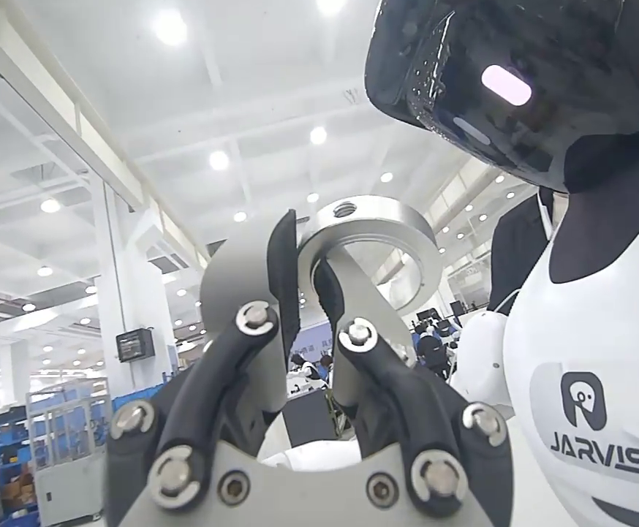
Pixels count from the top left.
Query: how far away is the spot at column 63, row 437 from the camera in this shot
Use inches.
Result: The camera is separated from the spot at column 63, row 437 by 184.3 in.
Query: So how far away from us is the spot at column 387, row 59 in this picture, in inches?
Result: The distance from the camera to the spot at column 387, row 59 is 11.1 in.
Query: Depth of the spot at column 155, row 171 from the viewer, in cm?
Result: The spot at column 155, row 171 lies at roughly 579.2 cm from the camera.
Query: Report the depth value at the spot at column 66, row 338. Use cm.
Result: The spot at column 66, row 338 sits 699.8 cm from the camera.
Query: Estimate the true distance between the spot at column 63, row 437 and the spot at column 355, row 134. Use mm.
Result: The Euclidean distance from the spot at column 63, row 437 to the spot at column 355, row 134 measures 6606 mm.
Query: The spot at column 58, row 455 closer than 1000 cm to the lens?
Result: Yes
